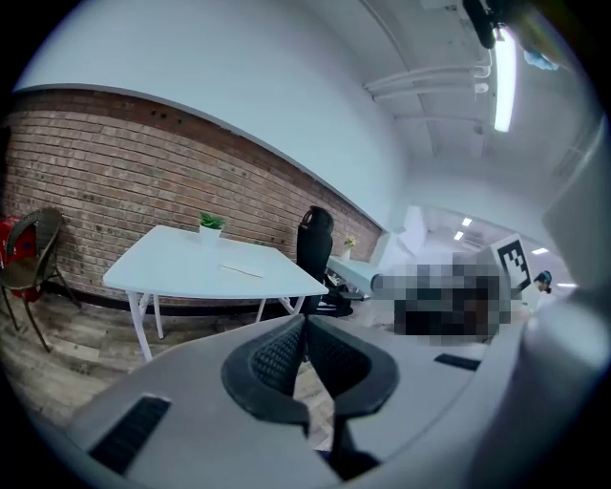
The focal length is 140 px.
Report the depth value at the surface at (x=411, y=195). Roughly is fine.

2.3 metres

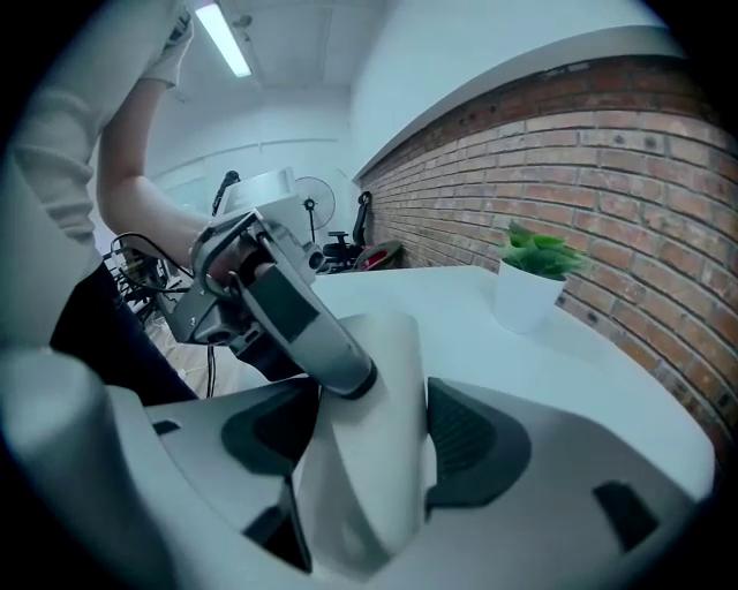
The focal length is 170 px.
Report the depth value at the surface at (x=278, y=191). Roughly is fine.

0.1 metres

